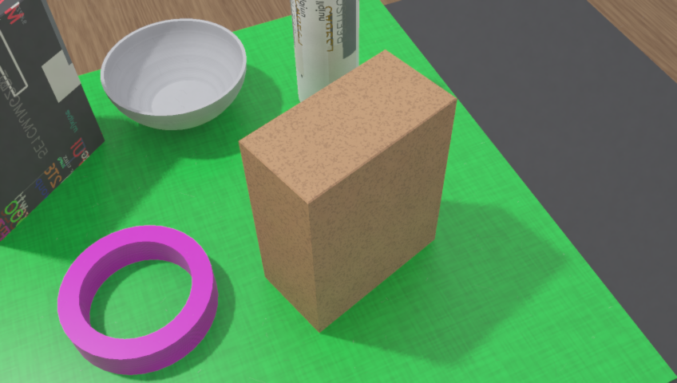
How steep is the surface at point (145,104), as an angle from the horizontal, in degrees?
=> 38°
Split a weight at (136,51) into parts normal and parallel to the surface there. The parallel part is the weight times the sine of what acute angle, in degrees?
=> 67°
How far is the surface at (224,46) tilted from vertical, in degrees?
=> 24°
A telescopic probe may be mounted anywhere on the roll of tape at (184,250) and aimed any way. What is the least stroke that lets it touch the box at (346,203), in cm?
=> 3.5 centimetres
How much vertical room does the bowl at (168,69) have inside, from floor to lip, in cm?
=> 4.4 centimetres
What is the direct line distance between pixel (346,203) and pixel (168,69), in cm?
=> 30.6 centimetres
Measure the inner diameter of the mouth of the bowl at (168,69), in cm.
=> 11.4 centimetres
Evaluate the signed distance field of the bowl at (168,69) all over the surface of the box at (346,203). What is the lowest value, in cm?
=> 12.7 centimetres
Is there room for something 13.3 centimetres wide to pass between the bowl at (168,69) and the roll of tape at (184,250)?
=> No
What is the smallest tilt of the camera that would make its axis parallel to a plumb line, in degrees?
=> 38°
